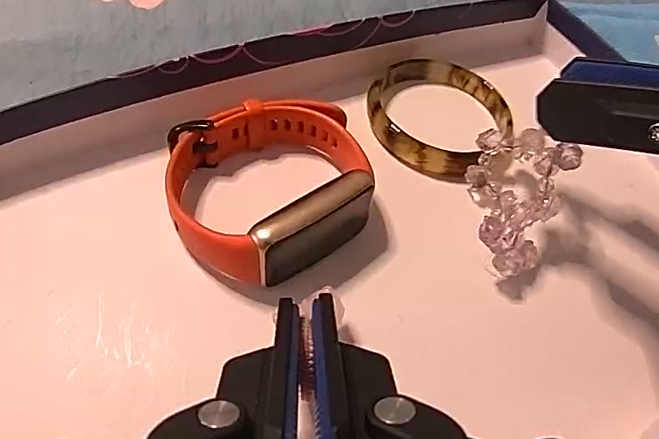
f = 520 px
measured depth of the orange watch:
14.1 cm.
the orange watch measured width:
6.4 cm.
